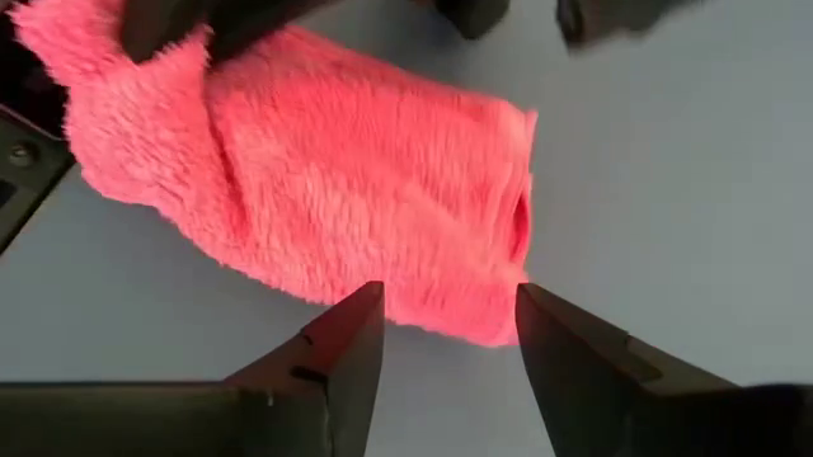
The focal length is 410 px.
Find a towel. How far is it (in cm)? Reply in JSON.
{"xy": [334, 169], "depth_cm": 12.5}
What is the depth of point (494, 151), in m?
0.141
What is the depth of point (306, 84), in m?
0.130
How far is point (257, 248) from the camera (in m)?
0.127
